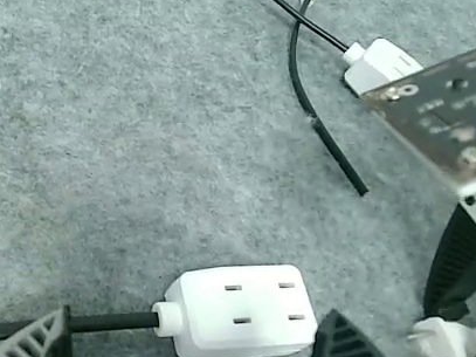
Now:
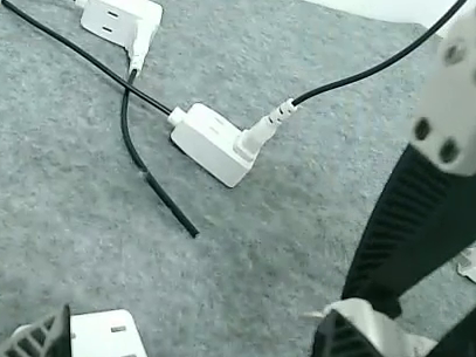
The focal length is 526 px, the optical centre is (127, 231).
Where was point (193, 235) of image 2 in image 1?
[361, 194]
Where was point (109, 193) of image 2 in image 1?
[272, 140]
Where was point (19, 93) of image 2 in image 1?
[182, 24]
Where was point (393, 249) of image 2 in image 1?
moved
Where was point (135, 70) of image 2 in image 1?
out of view
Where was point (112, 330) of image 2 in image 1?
[280, 286]
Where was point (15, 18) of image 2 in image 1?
out of view
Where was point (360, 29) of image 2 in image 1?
out of view
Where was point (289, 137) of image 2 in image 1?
out of view
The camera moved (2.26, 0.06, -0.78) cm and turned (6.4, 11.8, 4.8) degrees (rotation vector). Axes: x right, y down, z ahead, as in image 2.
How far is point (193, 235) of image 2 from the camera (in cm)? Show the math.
Same point in image 1: (361, 194)
Lens distortion: small
Without the rotation = (361, 194) rotated by (-6.4, -11.8, -4.8) degrees = (239, 240)
Disparity in x = 239 − 193 = 46 px
Pixels from centre = 239 − 127 = 112 px
Depth = (focal length × move right − pixels from centre × move ahead) / disparity = (526 × 2.26 − 112 × (-0.78)) / 46 = (1188.76 − (-87.36)) / 46 = 1276.12 / 46 = 27.7 cm
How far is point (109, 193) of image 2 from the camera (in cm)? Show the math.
Same point in image 1: (272, 140)
Lens distortion: small
Without the rotation = (272, 140) rotated by (-6.4, -11.8, -4.8) degrees = (154, 195)
Disparity in x = 154 − 109 = 45 px
Pixels from centre = 154 − 127 = 27 px
Depth = (focal length × move right − pixels from centre × move ahead) / disparity = (526 × 2.26 − 27 × (-0.78)) / 45 = (1188.76 − (-21.06)) / 45 = 1209.82 / 45 = 26.9 cm
